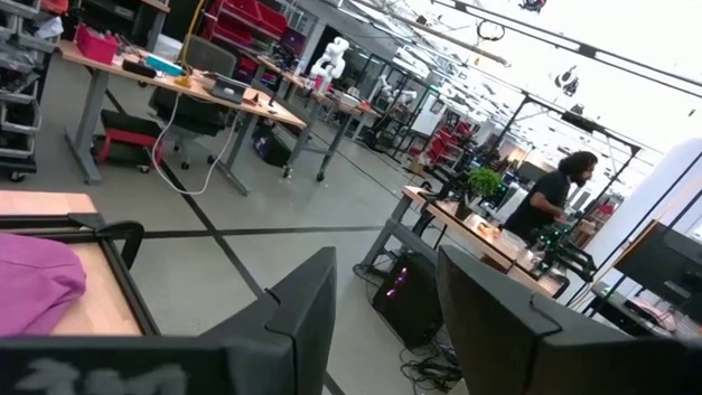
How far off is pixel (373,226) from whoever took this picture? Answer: 161.8 inches or so.
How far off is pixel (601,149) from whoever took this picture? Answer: 155.9 inches or so.
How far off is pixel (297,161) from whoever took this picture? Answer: 189.3 inches or so.
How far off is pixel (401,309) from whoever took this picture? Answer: 101.1 inches or so.
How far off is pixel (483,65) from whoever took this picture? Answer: 199.4 inches or so.
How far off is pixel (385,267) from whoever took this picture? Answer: 126.1 inches or so.
